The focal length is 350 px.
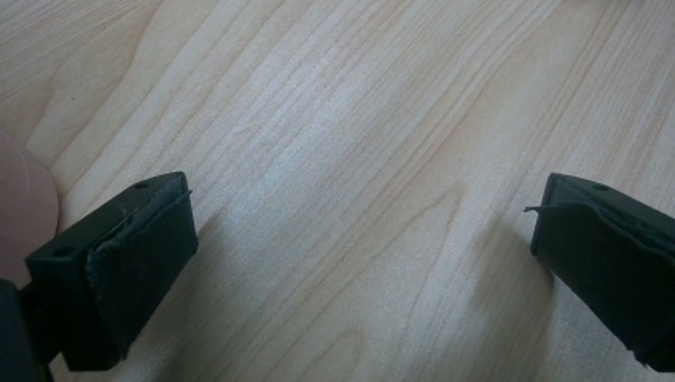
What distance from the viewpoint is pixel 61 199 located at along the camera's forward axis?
100 mm

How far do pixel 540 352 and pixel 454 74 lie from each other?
88 mm

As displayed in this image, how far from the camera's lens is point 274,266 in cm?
9.3

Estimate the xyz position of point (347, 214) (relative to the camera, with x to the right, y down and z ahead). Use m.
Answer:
(0.003, 0.007, 0.099)

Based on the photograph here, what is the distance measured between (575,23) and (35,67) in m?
0.196

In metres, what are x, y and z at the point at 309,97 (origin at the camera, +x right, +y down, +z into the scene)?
(-0.009, -0.031, 0.115)

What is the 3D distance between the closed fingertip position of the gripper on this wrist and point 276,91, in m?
0.047

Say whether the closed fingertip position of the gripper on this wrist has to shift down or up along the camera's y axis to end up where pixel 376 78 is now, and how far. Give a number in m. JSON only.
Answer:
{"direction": "up", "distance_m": 0.040}

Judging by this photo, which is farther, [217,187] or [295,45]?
[295,45]

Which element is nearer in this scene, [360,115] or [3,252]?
[3,252]

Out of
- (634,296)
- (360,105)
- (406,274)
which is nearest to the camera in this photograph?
(634,296)

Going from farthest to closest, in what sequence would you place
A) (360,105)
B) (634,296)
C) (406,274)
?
1. (360,105)
2. (406,274)
3. (634,296)

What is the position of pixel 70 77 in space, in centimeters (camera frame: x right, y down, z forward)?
(-9.1, -3.9, 11.7)

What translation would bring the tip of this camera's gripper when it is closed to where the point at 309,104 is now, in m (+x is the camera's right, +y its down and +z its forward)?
(-0.019, -0.031, 0.002)

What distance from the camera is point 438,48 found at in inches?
4.87

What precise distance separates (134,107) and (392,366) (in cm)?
11.0

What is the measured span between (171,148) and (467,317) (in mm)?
98

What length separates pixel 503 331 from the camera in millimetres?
87

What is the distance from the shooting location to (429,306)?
90mm

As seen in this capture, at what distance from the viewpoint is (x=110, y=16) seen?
0.422ft

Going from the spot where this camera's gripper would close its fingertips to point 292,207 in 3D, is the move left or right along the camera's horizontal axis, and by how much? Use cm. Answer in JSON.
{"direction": "left", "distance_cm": 2.3}

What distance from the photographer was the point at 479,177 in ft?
0.341

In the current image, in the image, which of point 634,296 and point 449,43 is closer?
point 634,296

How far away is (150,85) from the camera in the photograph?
116 mm

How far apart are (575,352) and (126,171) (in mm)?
133

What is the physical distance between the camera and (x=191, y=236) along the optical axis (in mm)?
90

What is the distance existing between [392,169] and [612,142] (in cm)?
7.2
